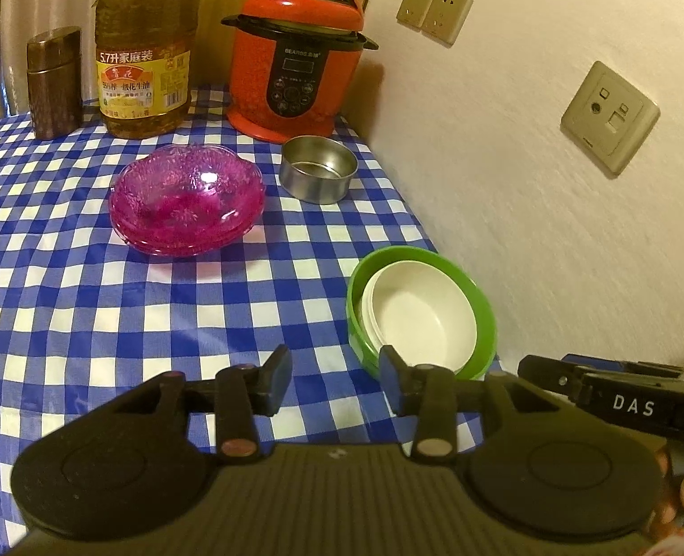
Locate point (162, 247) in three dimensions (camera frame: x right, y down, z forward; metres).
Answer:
(-0.173, -0.028, 0.288)

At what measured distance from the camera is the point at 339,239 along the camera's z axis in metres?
0.426

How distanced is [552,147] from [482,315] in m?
0.196

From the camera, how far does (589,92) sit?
21.9cm

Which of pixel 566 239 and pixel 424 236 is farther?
pixel 424 236

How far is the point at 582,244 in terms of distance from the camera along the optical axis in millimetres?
270

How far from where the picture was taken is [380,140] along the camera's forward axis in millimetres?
578

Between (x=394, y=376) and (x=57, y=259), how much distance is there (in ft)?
1.278

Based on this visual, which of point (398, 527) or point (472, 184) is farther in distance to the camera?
point (472, 184)

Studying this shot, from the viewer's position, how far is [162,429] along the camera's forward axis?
0.198 feet

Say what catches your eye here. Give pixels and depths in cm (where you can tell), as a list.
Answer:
- steel bowl (318, 168)
- wall (546, 189): 30.0 cm
- oil bottle (144, 63): 34.4 cm
- checked table (99, 301): 27.4 cm
- brown canister (54, 84)
- red pressure cooker (297, 63): 40.7 cm

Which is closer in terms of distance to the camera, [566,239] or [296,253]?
[566,239]

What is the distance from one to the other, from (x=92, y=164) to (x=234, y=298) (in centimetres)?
33.9

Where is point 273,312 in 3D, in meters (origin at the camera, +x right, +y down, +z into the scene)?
(-0.070, 0.035, 0.333)

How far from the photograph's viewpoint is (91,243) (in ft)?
1.010

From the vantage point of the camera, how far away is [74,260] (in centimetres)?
28.8

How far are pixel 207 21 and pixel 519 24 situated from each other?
1.781 ft

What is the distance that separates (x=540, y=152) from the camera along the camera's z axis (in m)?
0.299
